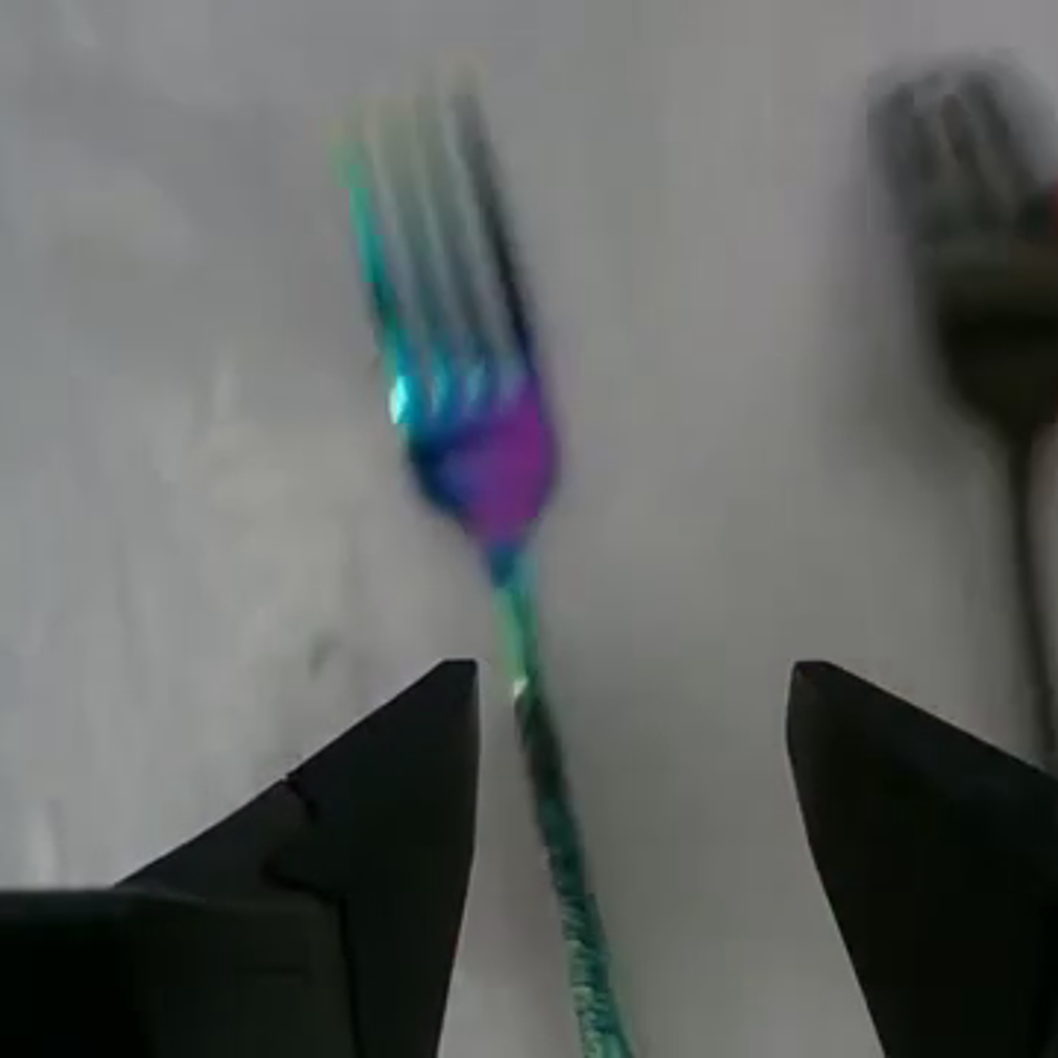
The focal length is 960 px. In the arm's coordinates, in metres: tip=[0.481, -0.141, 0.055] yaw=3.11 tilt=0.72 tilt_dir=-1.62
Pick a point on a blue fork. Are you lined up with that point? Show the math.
Blue fork: at (451, 312)
Going straight down, the gripper lands at: (612, 747)
Offset right in the image ~ -0.025 m
Offset up in the image ~ 0.068 m
Image right, in the arm's axes = (cos(yaw), sin(yaw)) = (cos(3.11), sin(3.11)) = (-1.000, 0.032)
Image up, in the arm's axes = (-sin(yaw), cos(yaw)) = (-0.032, -1.000)
Move = offset right * image right + offset up * image up = -0.025 * (-1.000, 0.032) + 0.068 * (-0.032, -1.000) = (0.023, -0.069) m
Target = tip + move = (0.481, -0.141) + (0.023, -0.069) = (0.504, -0.210) m
Distance to move = sqrt(0.023**2 + (-0.069)**2) = 0.073 m
Lined up (within 0.02 m)? 0.073 >= 0.02, so no
